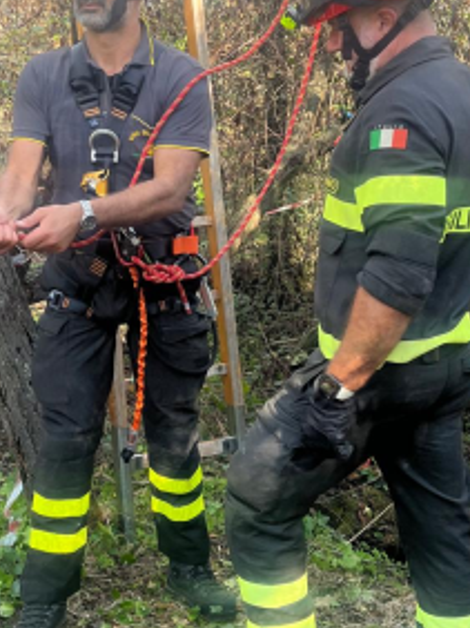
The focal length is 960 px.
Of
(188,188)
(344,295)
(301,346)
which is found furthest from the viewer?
(301,346)

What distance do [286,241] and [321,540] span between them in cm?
273

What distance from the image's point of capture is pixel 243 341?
668 cm

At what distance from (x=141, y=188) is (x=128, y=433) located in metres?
1.34

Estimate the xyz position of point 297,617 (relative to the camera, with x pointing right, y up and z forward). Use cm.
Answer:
(19, -93, 294)

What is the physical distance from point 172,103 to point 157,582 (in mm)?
1941

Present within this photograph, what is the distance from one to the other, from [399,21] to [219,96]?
3982mm

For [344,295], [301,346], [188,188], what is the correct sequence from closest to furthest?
[344,295]
[188,188]
[301,346]

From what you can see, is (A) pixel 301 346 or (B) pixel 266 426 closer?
(B) pixel 266 426

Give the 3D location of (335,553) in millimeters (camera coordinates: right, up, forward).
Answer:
(465, -1109, 4456)

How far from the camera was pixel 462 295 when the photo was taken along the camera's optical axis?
277 centimetres

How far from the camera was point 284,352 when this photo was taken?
255 inches

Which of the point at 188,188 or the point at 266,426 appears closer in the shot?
the point at 266,426

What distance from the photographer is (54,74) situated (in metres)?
3.47

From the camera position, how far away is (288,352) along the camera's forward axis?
6464 mm

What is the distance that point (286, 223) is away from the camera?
269 inches

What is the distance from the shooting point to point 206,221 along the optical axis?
14.6 ft

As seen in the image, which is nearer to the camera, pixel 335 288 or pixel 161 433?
pixel 335 288

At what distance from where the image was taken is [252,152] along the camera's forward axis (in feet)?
22.0

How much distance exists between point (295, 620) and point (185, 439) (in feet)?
3.23

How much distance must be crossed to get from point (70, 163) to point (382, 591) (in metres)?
2.15

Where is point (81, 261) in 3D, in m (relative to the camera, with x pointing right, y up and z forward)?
(-0.55, 0.19, 3.40)

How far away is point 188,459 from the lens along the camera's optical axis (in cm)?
374
